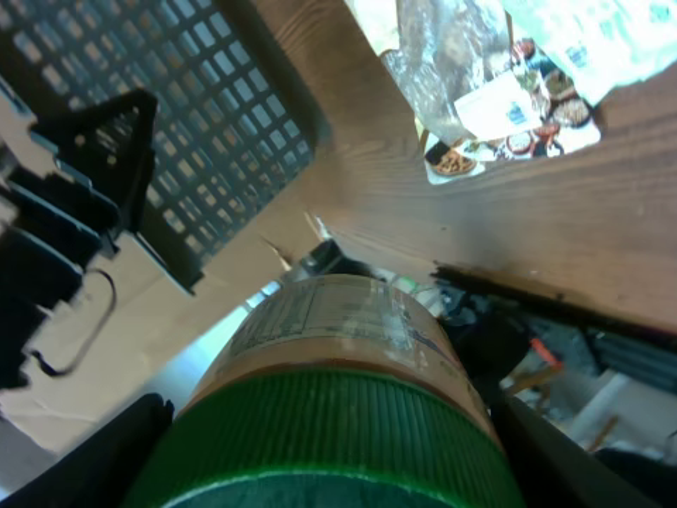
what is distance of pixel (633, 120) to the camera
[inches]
The camera is 10.4 inches from pixel (633, 120).

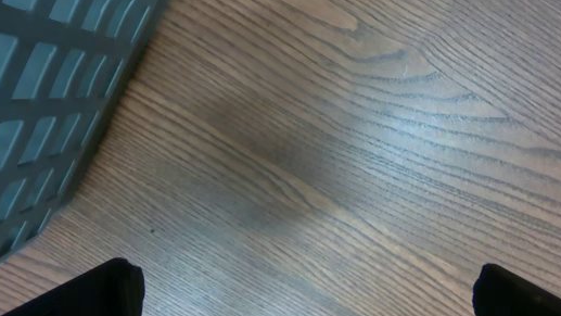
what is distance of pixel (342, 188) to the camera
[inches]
The camera is 10.6 inches from pixel (342, 188).

